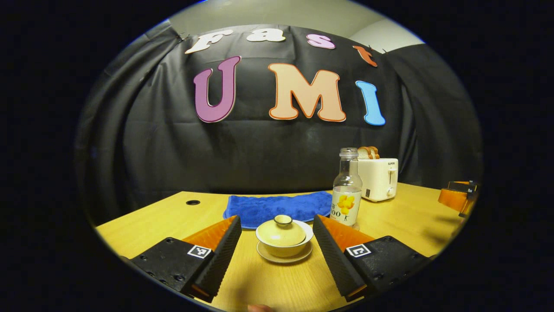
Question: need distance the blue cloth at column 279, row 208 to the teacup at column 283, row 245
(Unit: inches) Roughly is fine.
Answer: 8 inches.

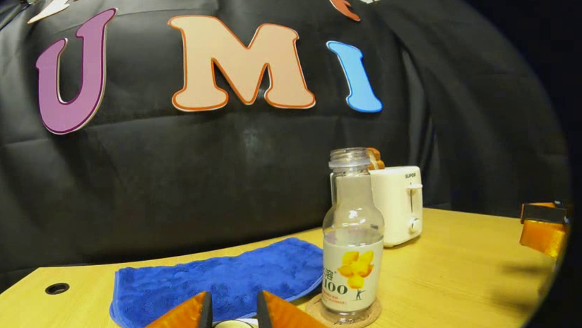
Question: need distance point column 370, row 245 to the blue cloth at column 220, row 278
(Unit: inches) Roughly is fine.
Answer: 8 inches.

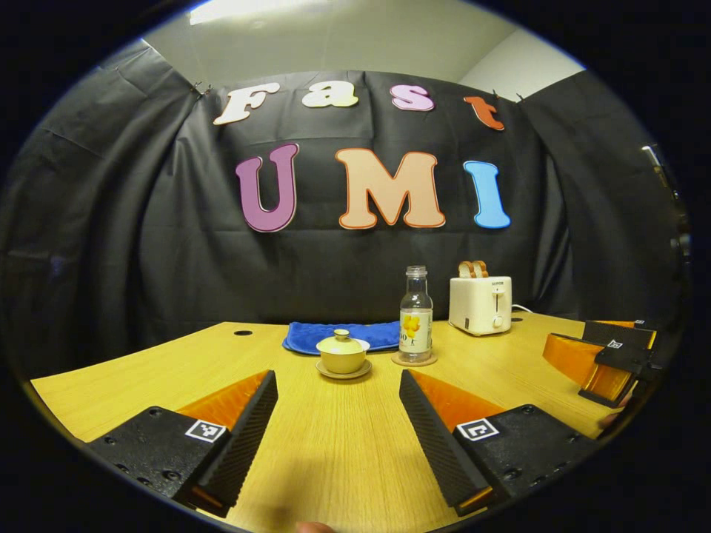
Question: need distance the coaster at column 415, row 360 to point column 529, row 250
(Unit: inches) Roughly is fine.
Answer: 28 inches.

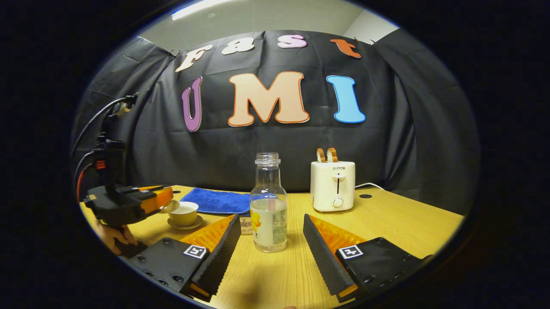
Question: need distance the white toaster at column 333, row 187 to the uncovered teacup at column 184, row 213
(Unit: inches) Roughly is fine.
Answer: 16 inches.

